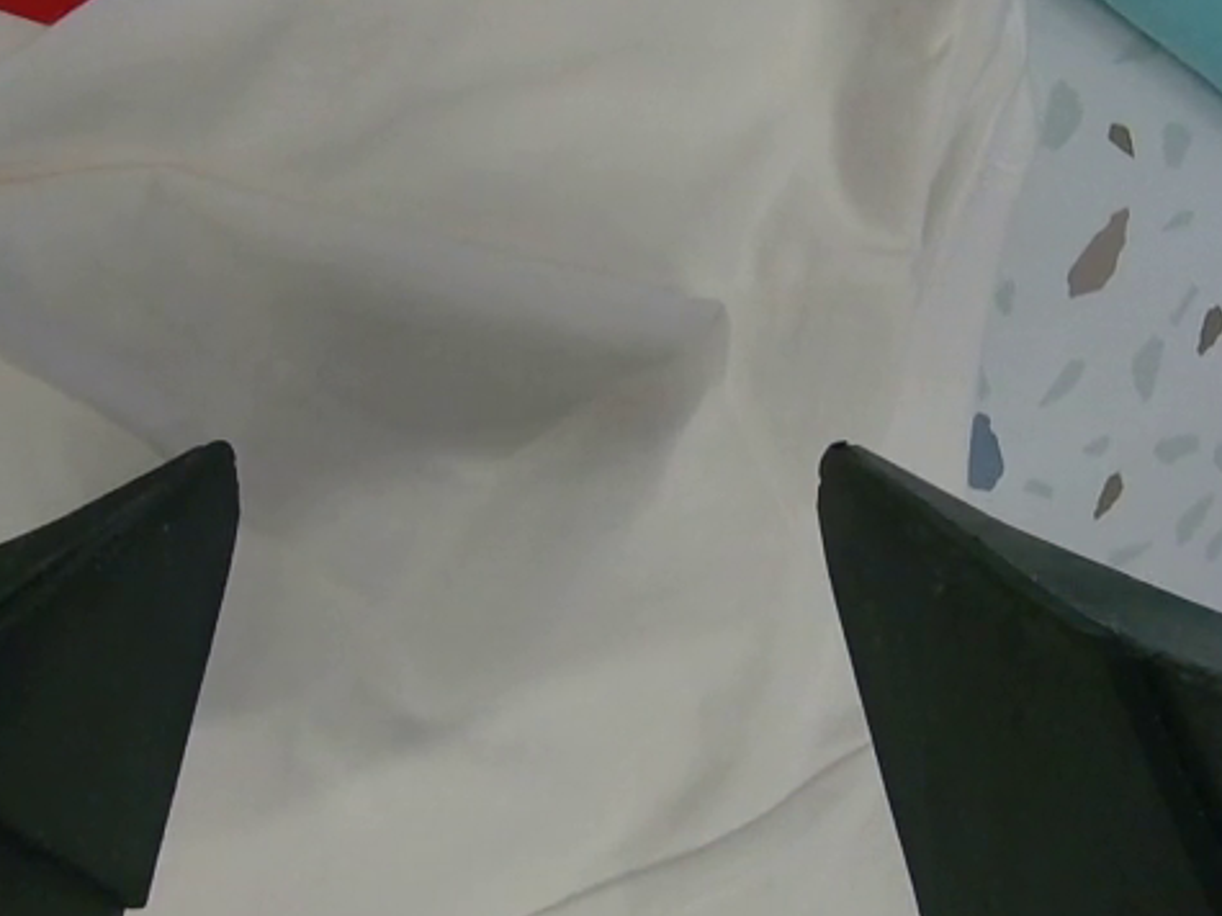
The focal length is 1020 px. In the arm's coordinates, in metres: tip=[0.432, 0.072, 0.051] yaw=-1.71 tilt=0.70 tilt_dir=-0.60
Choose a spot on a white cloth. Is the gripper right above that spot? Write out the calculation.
White cloth: at (533, 191)
Spot straight below the gripper: (466, 410)
Error right in the picture ≈ 0.013 m
Error up in the picture ≈ 0.037 m
Picture right, in the arm's axes = (cos(yaw), sin(yaw)) = (cos(-1.71), sin(-1.71)) = (-0.139, -0.990)
Picture up, in the arm's axes = (-sin(yaw), cos(yaw)) = (0.990, -0.139)
Move = error right × picture right + error up × picture up = 0.013 × (-0.139, -0.990) + 0.037 × (0.990, -0.139) = (0.035, -0.018) m
New position = tip + move = (0.432, 0.072) + (0.035, -0.018) = (0.467, 0.054) m
Length of the move = √(0.035² + (-0.018)²) = 0.039 m
Lined up (within 0.02 m)? 0.039 ≥ 0.02, so no
